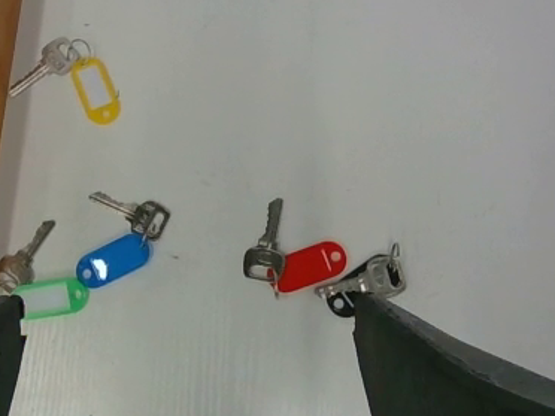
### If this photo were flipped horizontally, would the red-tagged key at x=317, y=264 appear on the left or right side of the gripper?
left

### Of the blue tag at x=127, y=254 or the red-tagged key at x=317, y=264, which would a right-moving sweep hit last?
the red-tagged key

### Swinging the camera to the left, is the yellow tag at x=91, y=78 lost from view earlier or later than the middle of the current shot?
later

